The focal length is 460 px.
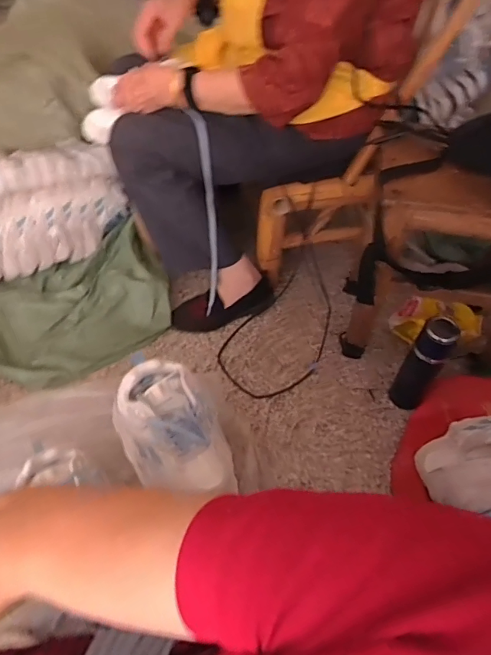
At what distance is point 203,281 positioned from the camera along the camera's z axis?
1.100 metres

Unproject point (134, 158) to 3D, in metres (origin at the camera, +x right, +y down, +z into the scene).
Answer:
(-0.203, -0.309, 0.844)

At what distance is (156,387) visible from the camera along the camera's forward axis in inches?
27.17

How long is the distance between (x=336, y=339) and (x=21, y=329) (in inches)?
28.59

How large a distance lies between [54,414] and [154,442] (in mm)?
326

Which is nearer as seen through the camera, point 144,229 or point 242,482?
point 242,482

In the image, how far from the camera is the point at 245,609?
20.2cm

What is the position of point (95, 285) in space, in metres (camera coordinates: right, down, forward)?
(-0.345, -0.097, 1.066)

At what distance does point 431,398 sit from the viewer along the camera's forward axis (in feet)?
2.971

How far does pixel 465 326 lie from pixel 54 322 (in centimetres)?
93.0

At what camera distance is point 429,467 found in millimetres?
723

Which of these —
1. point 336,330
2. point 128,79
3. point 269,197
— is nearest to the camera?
point 128,79

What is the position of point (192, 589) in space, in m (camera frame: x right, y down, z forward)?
(-0.025, 0.123, 0.216)

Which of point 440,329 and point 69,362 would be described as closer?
point 440,329

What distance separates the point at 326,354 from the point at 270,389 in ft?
0.492

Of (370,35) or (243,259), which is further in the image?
(243,259)

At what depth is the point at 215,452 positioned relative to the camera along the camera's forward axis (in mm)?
716

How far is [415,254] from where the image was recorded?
1.073m

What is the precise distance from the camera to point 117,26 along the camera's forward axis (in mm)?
1306

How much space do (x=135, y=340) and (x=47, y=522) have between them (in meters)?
0.770

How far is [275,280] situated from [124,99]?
488 mm

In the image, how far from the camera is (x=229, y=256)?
980mm

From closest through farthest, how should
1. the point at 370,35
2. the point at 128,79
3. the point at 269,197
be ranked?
the point at 370,35, the point at 128,79, the point at 269,197
